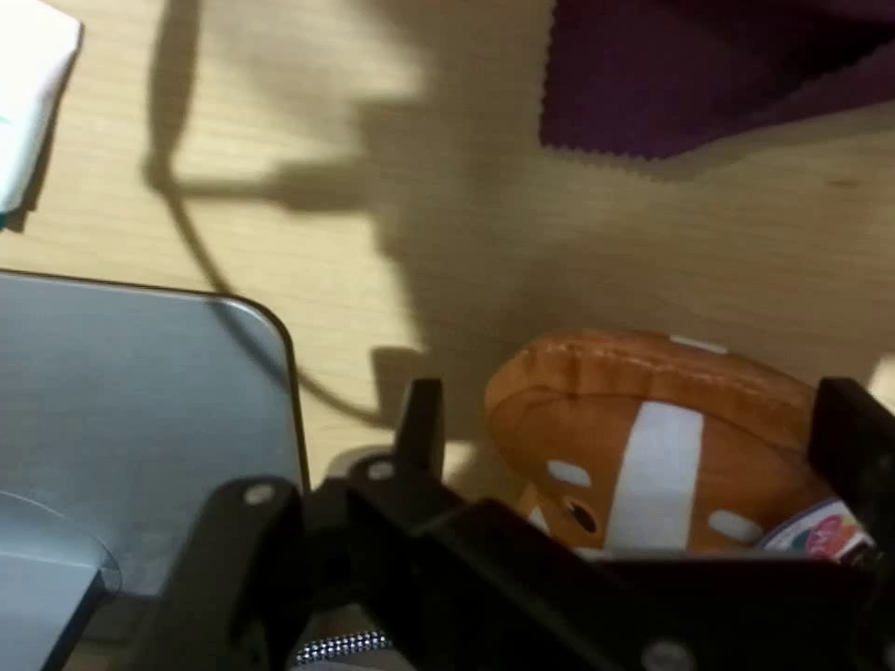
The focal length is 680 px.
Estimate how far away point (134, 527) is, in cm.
27.2
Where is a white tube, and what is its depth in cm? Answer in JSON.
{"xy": [11, 111], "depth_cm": 17.2}
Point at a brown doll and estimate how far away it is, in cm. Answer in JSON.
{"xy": [575, 410], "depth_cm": 17.7}
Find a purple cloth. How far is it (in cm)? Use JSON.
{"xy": [695, 75], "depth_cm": 16.2}
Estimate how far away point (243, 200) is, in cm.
19.3
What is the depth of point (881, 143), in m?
0.17
